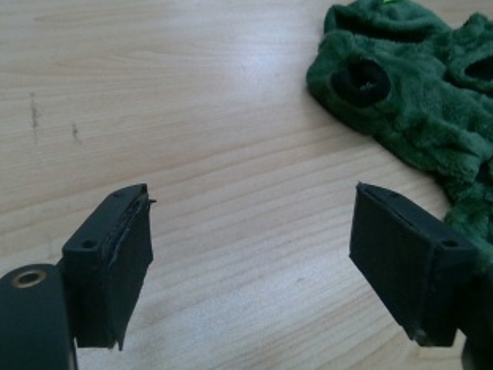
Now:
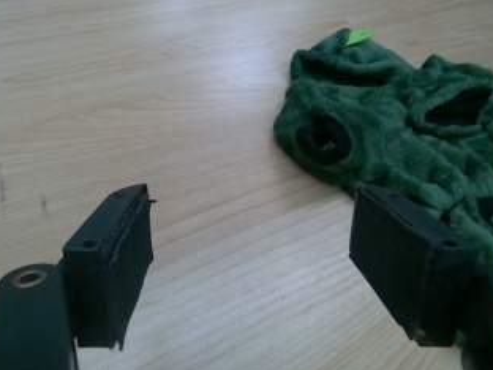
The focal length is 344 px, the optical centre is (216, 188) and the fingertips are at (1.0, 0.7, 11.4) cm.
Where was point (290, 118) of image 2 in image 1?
[324, 66]
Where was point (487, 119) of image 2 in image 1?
out of view
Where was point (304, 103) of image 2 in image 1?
[338, 54]
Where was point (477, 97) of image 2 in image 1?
out of view
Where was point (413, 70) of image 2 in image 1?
[452, 30]
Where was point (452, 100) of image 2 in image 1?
out of view
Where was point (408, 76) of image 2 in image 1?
[448, 34]
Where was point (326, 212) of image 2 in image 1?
[358, 159]
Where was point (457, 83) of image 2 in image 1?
out of view
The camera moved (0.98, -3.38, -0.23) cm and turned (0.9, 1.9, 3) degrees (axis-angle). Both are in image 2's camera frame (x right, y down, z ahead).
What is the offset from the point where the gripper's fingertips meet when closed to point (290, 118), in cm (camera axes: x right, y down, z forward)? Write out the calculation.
Match in image 1: (324, 66)
Lens distortion: small
Without the rotation = (324, 66) rotated by (-0.9, -1.9, -3) degrees = (305, 68)
Disparity in y = 68 - 118 = -50 px
Pixels from centre = 68 - 188 = -120 px
Depth = (focal length * move down - pixels from centre * move ahead) / disparity = (344 * (-3.38) - (-120) * (-0.23)) / (-50) = (-1162.72 - 27.6) / (-50) = -1190.32 / (-50) = 23.8 cm
Right of the camera = (x - centre x) * depth / focal length = (290 - 216) * 23.8 / 344 = 5.1 cm
Down from the camera = (y - centre y) * depth / focal length = (118 - 188) * 23.8 / 344 = -4.8 cm
Offset = (right, down, depth) - fingertips = (5.1, -4.8, 23.8) - (1.0, 0.7, 11.4) = (4.1, -5.5, 12.4) cm
Between the fingers? no
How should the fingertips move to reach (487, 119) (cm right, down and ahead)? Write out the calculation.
Match in image 1: out of view, so can't triangulate
Estimated depth ≈ 23.4 cm
Right of the camera ≈ 18.6 cm
Down from the camera ≈ -4.8 cm
Offset = (right, down, depth) - fingertips = (18.6, -4.8, 23.4) - (1.0, 0.7, 11.4) = (17.6, -5.5, 12.0) cm
Between the fingers? no
